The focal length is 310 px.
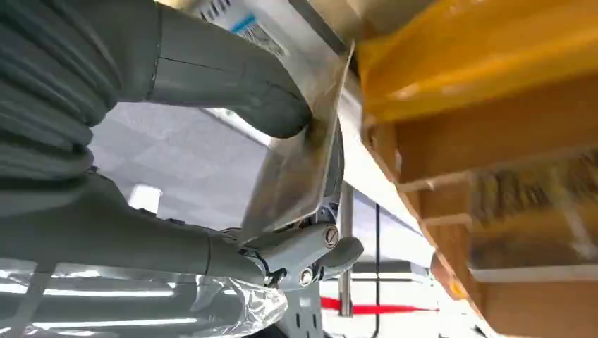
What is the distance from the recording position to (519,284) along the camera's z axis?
0.190 metres

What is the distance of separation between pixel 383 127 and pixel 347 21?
0.207ft

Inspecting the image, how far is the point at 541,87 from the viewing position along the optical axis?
0.377 feet

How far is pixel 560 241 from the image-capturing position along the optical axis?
0.268ft

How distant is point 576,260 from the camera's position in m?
0.076

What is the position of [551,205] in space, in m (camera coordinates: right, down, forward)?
(0.077, 0.011, 0.092)

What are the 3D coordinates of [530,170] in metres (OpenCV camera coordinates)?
(0.081, 0.000, 0.106)

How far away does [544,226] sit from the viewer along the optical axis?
0.088 metres

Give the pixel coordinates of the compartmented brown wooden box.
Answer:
[486, 177]

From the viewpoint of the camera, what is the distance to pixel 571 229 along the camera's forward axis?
83 millimetres

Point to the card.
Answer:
[300,158]

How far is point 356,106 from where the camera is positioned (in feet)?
0.588

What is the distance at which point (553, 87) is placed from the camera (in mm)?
112

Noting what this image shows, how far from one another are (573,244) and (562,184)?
24mm

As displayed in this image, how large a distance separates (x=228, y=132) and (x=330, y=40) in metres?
1.690
